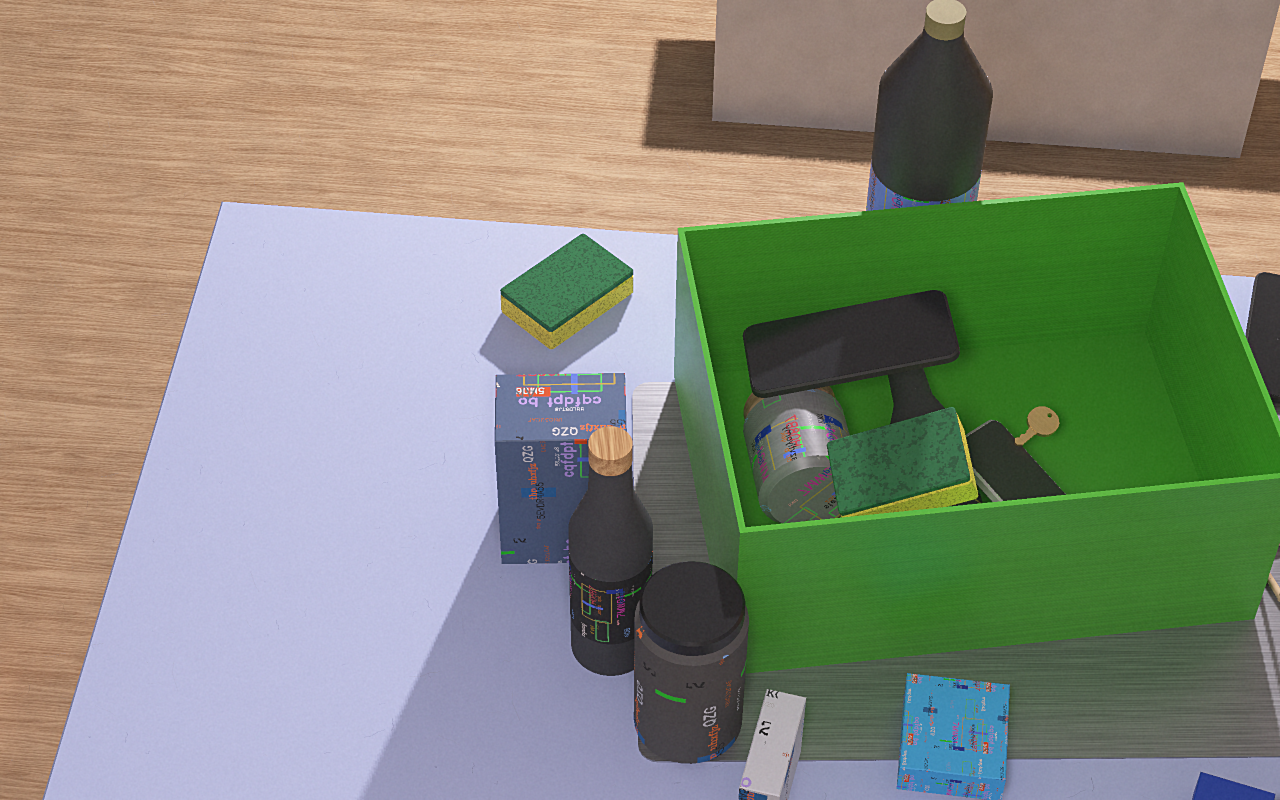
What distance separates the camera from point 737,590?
1.68m

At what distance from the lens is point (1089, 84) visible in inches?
136.04

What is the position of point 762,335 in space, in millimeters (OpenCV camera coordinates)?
(94, -50, 1885)

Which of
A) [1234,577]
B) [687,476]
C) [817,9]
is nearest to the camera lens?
[1234,577]

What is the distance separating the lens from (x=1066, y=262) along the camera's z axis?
6.446ft

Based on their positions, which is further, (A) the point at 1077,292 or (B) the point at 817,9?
(B) the point at 817,9

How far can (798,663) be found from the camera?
1.81 meters

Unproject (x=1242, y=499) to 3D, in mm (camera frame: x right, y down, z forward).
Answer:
(426, 70, 1736)

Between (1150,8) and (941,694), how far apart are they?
5.930 ft

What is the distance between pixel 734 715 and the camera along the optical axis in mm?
1739

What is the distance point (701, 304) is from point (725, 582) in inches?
12.87

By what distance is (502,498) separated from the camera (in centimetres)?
182.2

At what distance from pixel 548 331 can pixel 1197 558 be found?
0.56 m

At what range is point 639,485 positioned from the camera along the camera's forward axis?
1.93m

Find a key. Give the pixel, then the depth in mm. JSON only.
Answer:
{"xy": [1039, 424], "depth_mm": 1907}

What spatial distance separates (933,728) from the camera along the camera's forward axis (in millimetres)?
1750

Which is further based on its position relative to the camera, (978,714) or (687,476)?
(687,476)

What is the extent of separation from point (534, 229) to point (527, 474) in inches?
14.96
